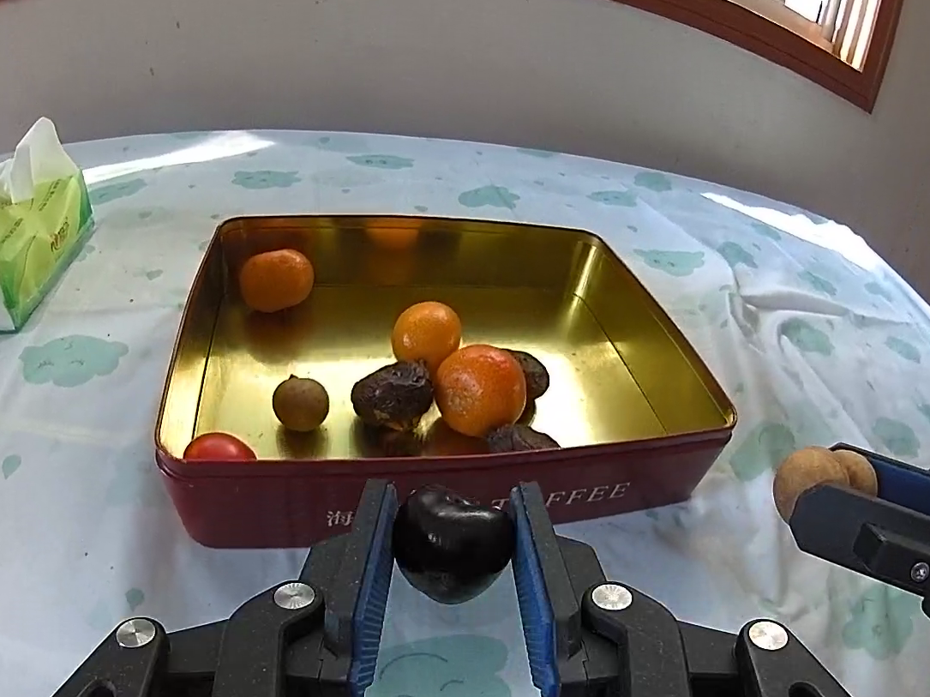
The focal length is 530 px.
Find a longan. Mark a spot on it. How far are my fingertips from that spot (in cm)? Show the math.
Where the fingertips would meet: pixel (449, 496), depth ≈ 13.1 cm
Longan: pixel (300, 403), depth ≈ 22.0 cm
Forward = object depth - fingertip depth = 22.0 - 13.1 = 8.9 cm
Right of the fingertips ≈ -6.4 cm
Down from the fingertips ≈ -1.6 cm
Straight-line distance = √(forward² + right² + down²) = √(8.9² + (-6.4)² + (-1.6)²) = 11.1 cm
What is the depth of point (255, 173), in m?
0.449
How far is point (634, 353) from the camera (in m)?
0.295
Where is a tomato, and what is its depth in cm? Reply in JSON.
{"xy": [219, 447], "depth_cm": 18.0}
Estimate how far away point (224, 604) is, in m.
0.163
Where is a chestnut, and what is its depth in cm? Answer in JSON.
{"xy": [453, 546], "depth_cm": 10.6}
